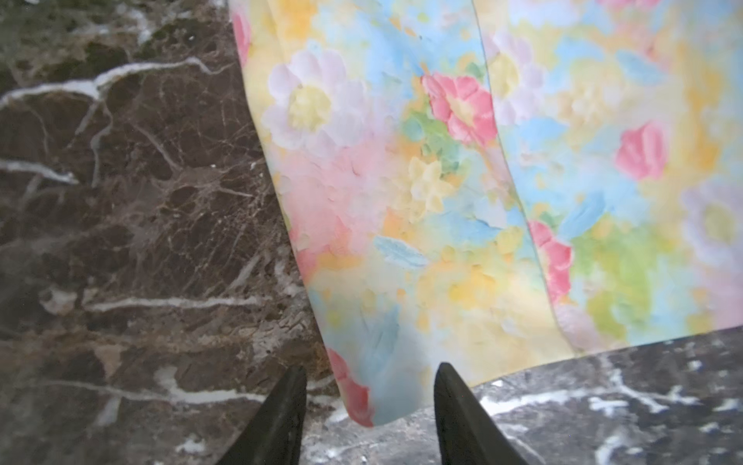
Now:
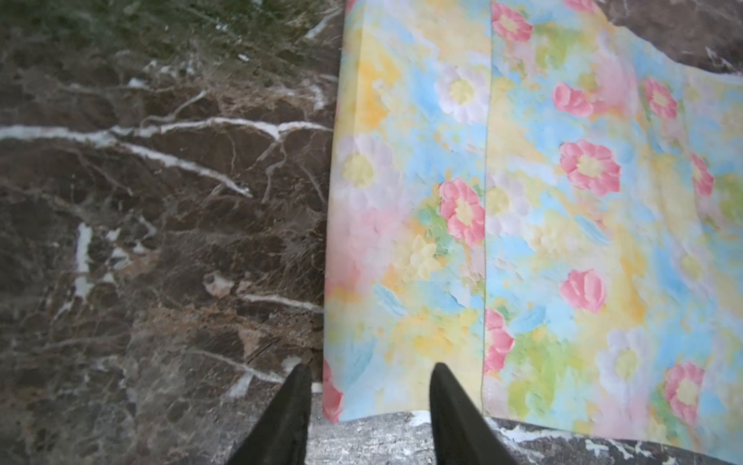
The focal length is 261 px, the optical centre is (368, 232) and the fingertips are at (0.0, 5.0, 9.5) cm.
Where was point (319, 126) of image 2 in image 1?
[150, 65]
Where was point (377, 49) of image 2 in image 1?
out of view
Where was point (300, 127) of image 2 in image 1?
[124, 73]
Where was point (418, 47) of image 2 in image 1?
out of view
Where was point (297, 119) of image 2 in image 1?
[118, 64]
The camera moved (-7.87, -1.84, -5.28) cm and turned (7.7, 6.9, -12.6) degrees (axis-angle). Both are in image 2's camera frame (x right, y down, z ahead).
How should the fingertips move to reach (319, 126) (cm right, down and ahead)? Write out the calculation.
Match in image 1: (150, 65)
Lens distortion: small
Without the rotation = (150, 65) rotated by (-7.7, -6.9, 12.6) degrees = (155, 51)
Disparity in x = 155 - 319 = -164 px
Pixels from centre = 155 - 368 = -213 px
Depth = (focal length × move right - pixels from centre × move ahead) / disparity = (261 × (-7.87) - (-213) × (-5.28)) / (-164) = (-2054.07 - 1124.64) / (-164) = -3178.71 / (-164) = 19.4 cm
Right of the camera ≈ -3.6 cm
Down from the camera ≈ -7.3 cm
From the fingertips = (right, down, depth) - fingertips = (-3.6, -7.3, 19.4) - (0.0, 5.0, 9.5) = (-3.6, -12.3, 9.9) cm
Between the fingers? no
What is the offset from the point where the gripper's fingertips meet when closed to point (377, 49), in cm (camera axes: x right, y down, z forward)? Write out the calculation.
Match in image 1: out of view, so can't triangulate
Depth ≈ 18.4 cm
Right of the camera ≈ 0.6 cm
Down from the camera ≈ -12.1 cm
From the fingertips = (right, down, depth) - fingertips = (0.6, -12.1, 18.4) - (0.0, 5.0, 9.5) = (0.6, -17.1, 8.9) cm
Between the fingers? no
